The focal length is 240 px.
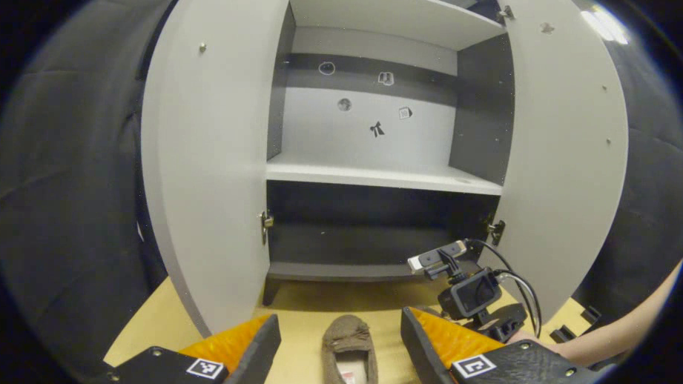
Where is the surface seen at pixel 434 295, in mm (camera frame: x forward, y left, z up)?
(515, -240, -296)

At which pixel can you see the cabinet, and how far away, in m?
[377, 179], 0.370 m

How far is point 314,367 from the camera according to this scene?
0.301 m

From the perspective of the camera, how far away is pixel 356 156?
63.4 centimetres

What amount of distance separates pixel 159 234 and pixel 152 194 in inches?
1.29

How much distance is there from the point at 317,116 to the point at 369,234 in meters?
0.377

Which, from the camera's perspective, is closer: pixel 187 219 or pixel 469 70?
pixel 187 219

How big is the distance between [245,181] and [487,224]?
1.609ft

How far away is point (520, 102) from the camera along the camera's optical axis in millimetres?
348

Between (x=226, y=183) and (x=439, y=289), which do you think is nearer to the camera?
(x=226, y=183)

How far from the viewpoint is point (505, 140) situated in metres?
0.408

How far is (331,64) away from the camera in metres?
0.550

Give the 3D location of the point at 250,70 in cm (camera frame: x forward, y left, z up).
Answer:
(22.1, 10.2, 15.8)

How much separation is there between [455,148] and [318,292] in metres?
0.566

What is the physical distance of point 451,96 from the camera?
0.581m

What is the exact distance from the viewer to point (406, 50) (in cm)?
53.8

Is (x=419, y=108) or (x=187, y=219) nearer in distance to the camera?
(x=187, y=219)

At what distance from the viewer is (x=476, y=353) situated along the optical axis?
7.2cm
